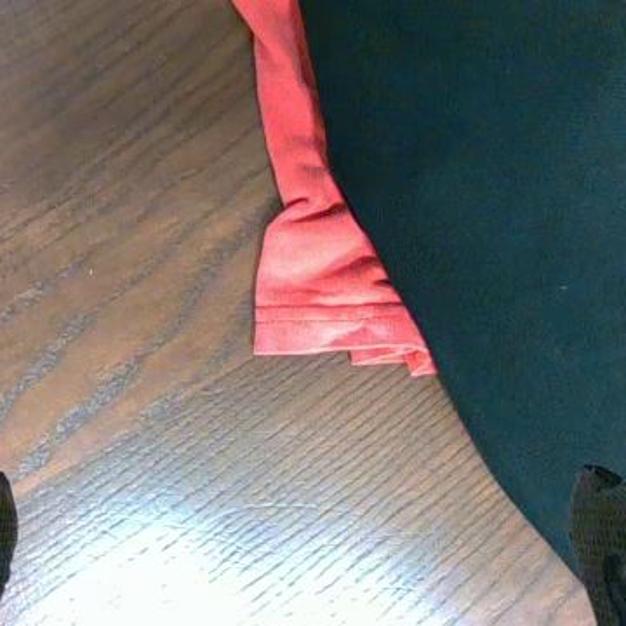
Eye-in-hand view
In the left-right direction, the black garment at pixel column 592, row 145 is displaced from the claw by 129 millimeters right.
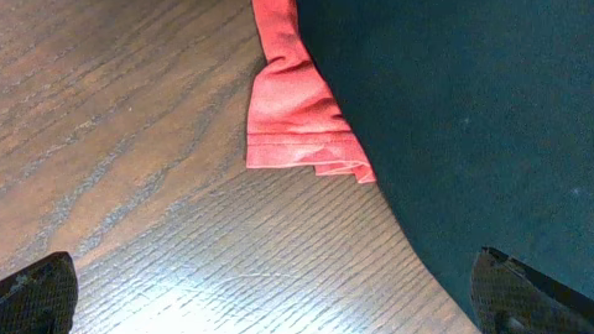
In the left-right direction, the black garment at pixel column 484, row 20 is displaced from the claw by 128 millimeters right.
